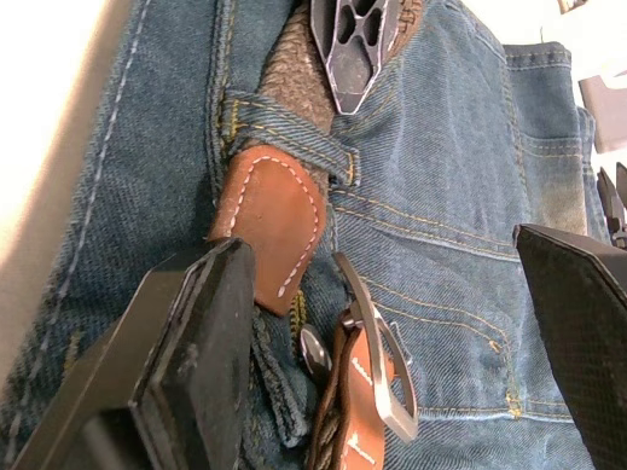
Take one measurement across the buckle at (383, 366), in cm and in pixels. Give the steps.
Actual span ≈ 4.9 cm
Edge pixels: (341, 253), (411, 439)
Apparent span = √((411 - 341)² + (439 - 253)²) = 199 px
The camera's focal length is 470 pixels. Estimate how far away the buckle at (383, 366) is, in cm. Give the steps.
Distance from the camera = focal length · actual span / apparent span = 470 · 4.9 / 199 = 11.6 cm
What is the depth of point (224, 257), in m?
0.082
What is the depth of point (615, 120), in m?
0.568
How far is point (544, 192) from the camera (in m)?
0.319
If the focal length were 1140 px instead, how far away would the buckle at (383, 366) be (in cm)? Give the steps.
Distance from the camera = focal length · actual span / apparent span = 1140 · 4.9 / 199 = 28.1 cm
